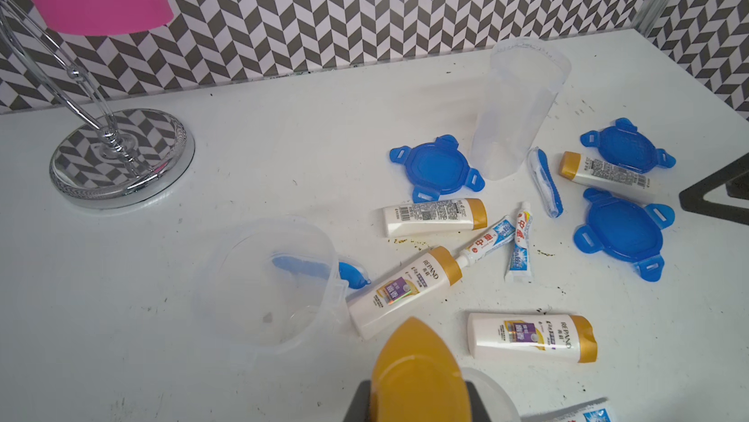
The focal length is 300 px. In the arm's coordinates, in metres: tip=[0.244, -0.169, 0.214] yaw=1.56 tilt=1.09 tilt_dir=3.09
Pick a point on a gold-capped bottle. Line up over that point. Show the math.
Gold-capped bottle: at (413, 351)
Spot straight below the gripper: (403, 392)
Error right in the image: about 0.001 m
Error up in the image: about 0.006 m
Image right, in the arm's axes = (cos(yaw), sin(yaw)) = (cos(1.56), sin(1.56)) = (0.011, 1.000)
Image up, in the arm's axes = (-sin(yaw), cos(yaw)) = (-1.000, 0.011)
Move = error right * image right + error up * image up = 0.001 * (0.011, 1.000) + 0.006 * (-1.000, 0.011) = (-0.006, 0.001) m
New position = tip + move = (0.244, -0.169) + (-0.006, 0.001) = (0.238, -0.168) m
Distance to move = sqrt((-0.006)^2 + 0.001^2) = 0.006 m
Already lined up (within 0.02 m)? 0.006 < 0.02, so yes
